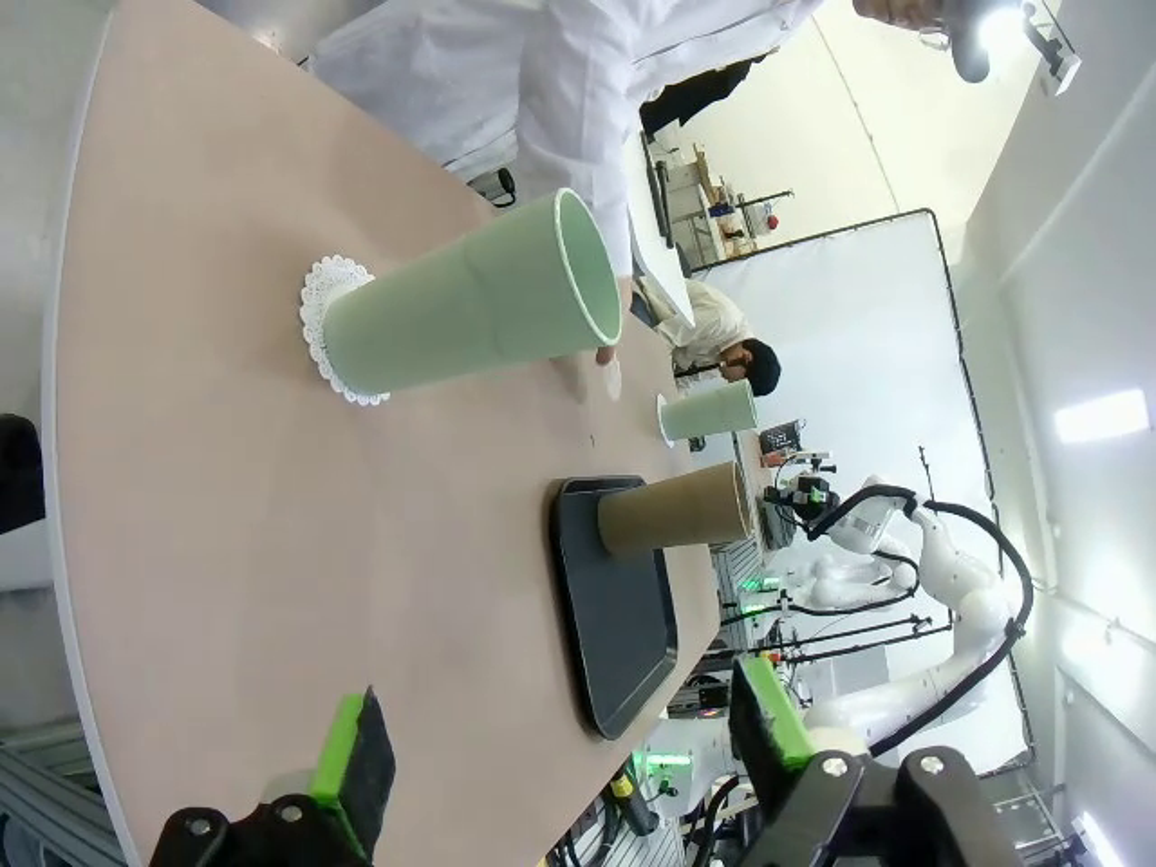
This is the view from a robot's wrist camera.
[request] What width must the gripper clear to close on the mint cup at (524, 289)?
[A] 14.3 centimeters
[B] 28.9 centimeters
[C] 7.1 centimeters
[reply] C
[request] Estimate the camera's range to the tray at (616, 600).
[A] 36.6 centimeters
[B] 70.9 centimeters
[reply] B
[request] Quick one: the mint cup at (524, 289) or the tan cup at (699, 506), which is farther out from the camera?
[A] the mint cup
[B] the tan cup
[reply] B
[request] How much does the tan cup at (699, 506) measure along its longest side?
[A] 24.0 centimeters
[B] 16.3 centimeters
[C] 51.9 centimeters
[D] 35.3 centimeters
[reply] B
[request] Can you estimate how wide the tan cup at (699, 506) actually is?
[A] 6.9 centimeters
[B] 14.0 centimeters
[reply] A
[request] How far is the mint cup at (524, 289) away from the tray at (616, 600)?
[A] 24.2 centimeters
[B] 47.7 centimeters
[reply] B
